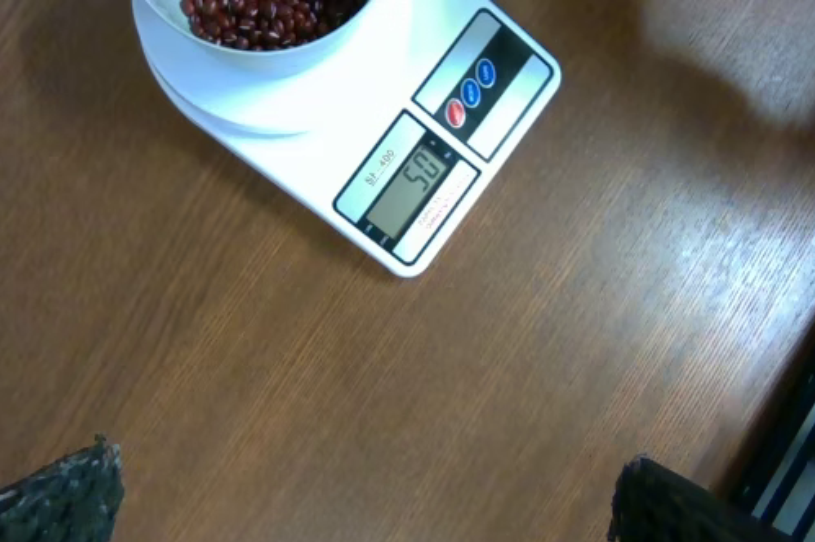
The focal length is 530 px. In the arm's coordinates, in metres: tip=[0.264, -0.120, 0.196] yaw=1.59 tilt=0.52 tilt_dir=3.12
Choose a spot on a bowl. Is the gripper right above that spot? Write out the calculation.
Bowl: pixel (283, 62)
Going straight down, the gripper lands at: (365, 376)
Offset right in the picture ≈ -0.040 m
Offset up in the picture ≈ 0.147 m
Picture right, in the arm's axes = (cos(yaw), sin(yaw)) = (cos(1.59), sin(1.59)) = (-0.019, 1.000)
Picture up, in the arm's axes = (-sin(yaw), cos(yaw)) = (-1.000, -0.019)
Move = offset right × picture right + offset up × picture up = -0.040 × (-0.019, 1.000) + 0.147 × (-1.000, -0.019) = (-0.146, -0.043) m
New position = tip + move = (0.264, -0.120) + (-0.146, -0.043) = (0.118, -0.163) m
Distance to move = √((-0.146)² + (-0.043)²) = 0.152 m
Lined up (within 0.02 m)? 0.152 ≥ 0.02, so no
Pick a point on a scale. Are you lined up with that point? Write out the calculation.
Scale: pixel (381, 133)
Going straight down, the gripper lands at: (365, 376)
Offset right in the picture ≈ 0.007 m
Offset up in the picture ≈ 0.133 m
Picture right, in the arm's axes = (cos(yaw), sin(yaw)) = (cos(1.59), sin(1.59)) = (-0.019, 1.000)
Picture up, in the arm's axes = (-sin(yaw), cos(yaw)) = (-1.000, -0.019)
Move = offset right × picture right + offset up × picture up = 0.007 × (-0.019, 1.000) + 0.133 × (-1.000, -0.019) = (-0.133, 0.004) m
New position = tip + move = (0.264, -0.120) + (-0.133, 0.004) = (0.131, -0.116) m
Distance to move = √((-0.133)² + 0.004²) = 0.133 m
Lined up (within 0.02 m)? 0.133 ≥ 0.02, so no
